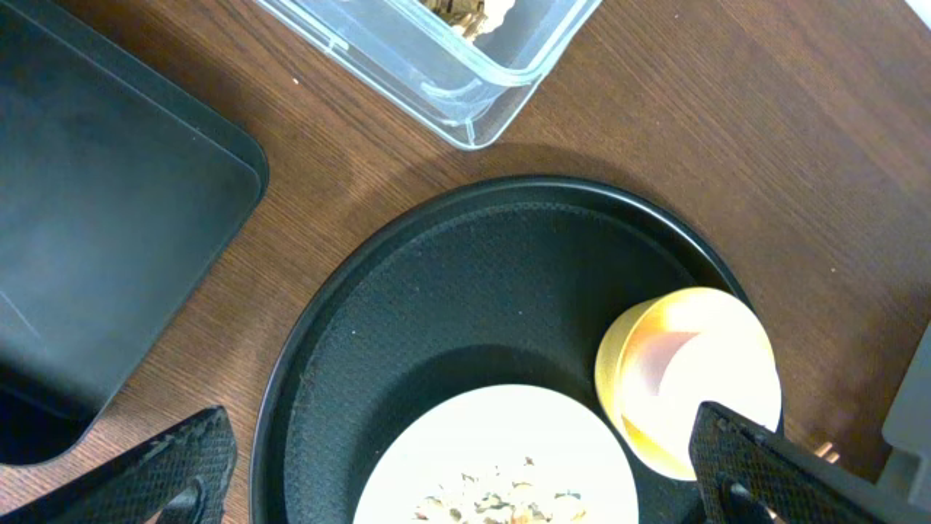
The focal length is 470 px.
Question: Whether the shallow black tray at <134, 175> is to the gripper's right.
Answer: no

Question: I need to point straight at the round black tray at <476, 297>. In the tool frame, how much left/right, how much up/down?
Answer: 0.7 centimetres right; 8.4 centimetres down

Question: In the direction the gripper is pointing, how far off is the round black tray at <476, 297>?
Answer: approximately 19.7 centimetres

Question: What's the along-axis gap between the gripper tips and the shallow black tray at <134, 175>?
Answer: approximately 18.4 centimetres

